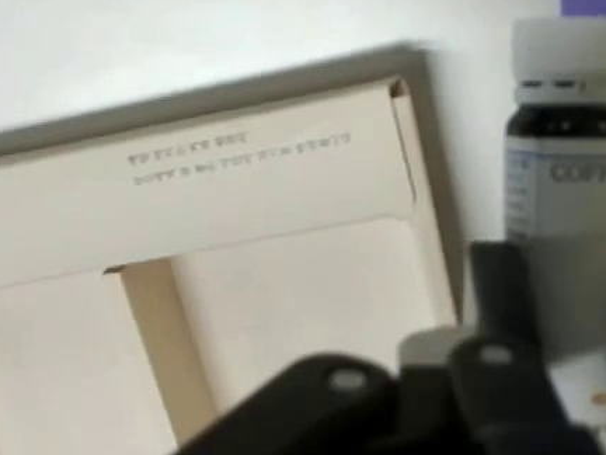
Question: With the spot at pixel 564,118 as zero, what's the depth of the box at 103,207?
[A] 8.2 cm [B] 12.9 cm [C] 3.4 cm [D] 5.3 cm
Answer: [B]

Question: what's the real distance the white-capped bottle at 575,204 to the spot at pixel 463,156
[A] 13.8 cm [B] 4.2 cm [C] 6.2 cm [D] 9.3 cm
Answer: [A]

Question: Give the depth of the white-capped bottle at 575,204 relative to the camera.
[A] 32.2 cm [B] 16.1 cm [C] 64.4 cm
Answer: [B]

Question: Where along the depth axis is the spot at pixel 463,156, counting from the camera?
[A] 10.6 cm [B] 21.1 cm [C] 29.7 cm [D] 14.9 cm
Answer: [C]

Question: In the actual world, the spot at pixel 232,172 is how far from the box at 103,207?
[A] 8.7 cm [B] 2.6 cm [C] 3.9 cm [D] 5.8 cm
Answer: [C]

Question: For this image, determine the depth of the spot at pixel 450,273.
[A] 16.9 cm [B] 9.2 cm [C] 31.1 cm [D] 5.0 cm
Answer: [C]

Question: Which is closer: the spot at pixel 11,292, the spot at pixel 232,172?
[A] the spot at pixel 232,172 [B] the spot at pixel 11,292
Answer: [A]

